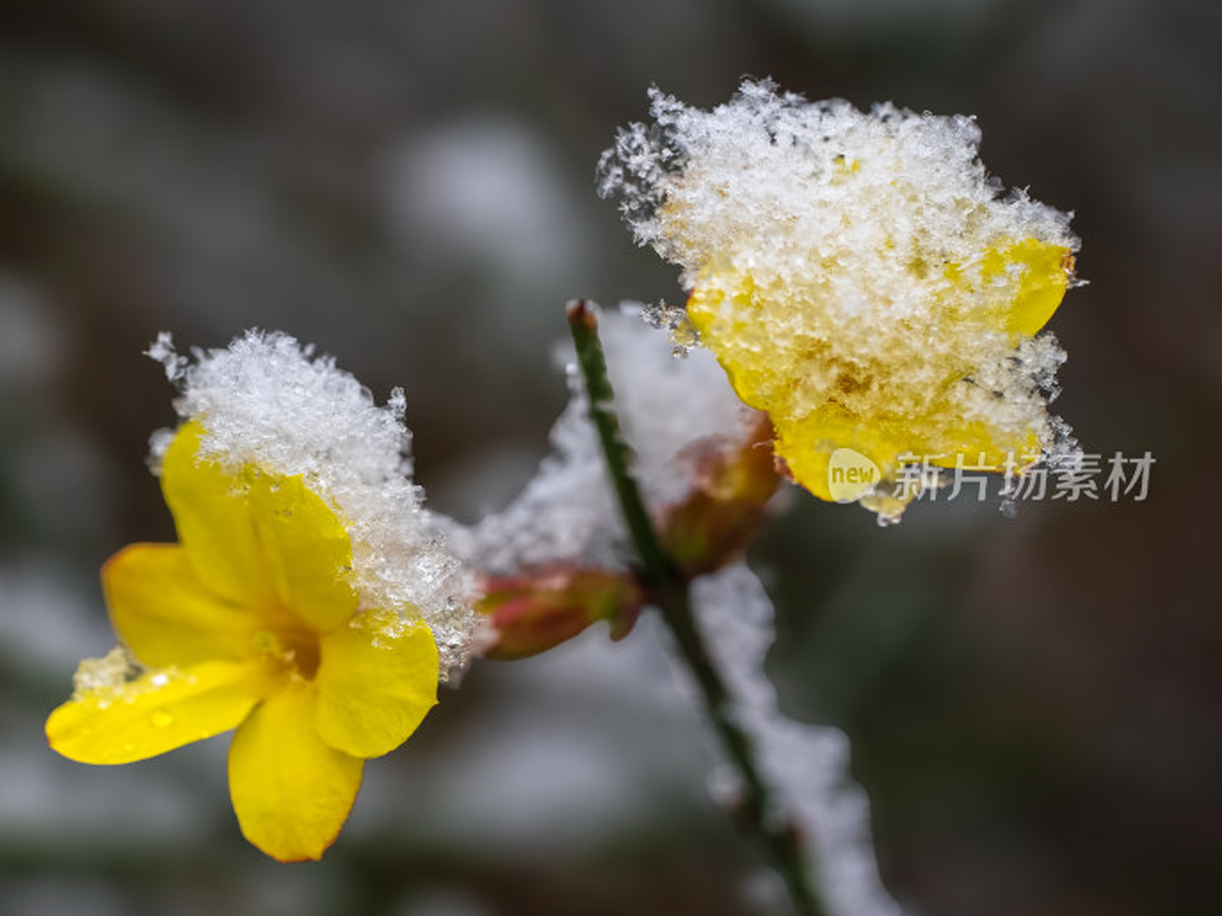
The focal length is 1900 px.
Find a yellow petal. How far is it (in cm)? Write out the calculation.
Pixel: (155, 712)
Opposite edges: (48, 739), (269, 683)
Size in the image = sqrt((269 - 48)^2 + (739 - 683)^2) = 228 px
Actual size ≈ 1.1 cm
Distance from the camera = focal length * actual size / size in the image = 1900 * 1.1 / 228 = 9.2 cm
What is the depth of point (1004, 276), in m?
0.09
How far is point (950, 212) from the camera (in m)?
0.09
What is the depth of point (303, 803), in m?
0.09
